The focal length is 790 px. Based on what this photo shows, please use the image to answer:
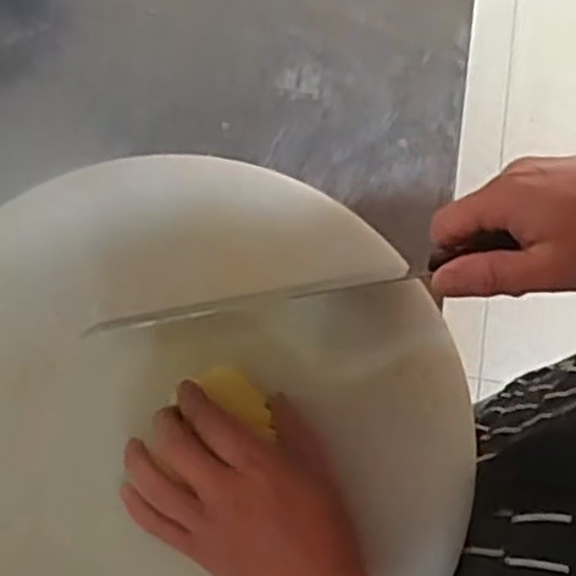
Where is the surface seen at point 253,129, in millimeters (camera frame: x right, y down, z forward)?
(-25, -111, 569)

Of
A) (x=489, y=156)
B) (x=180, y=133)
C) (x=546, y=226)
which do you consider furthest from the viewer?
(x=489, y=156)

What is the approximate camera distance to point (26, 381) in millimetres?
502

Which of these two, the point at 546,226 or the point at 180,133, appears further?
the point at 180,133

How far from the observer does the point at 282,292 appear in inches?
20.40

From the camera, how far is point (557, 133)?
5.672 feet

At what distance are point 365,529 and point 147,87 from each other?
13.12 inches

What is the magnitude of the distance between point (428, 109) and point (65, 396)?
0.323m

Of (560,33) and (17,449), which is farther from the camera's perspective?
(560,33)

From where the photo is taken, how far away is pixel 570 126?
1726mm

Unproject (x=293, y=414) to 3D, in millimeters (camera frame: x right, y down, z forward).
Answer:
(3, 79, 494)

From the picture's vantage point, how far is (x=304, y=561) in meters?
0.414

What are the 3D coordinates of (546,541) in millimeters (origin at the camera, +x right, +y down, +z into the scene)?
(127, 125, 394)

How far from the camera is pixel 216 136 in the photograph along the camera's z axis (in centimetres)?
56.8

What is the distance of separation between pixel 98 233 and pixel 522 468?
30.0 centimetres

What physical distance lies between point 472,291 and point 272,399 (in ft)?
0.469

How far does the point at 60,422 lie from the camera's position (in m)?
0.501

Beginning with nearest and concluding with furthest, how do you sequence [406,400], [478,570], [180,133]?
[478,570] < [406,400] < [180,133]

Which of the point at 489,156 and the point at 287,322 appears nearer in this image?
the point at 287,322

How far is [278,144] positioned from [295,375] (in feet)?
0.559

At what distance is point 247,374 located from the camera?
49.7 centimetres

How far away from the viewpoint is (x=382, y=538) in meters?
0.467

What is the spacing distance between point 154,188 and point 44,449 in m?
0.186
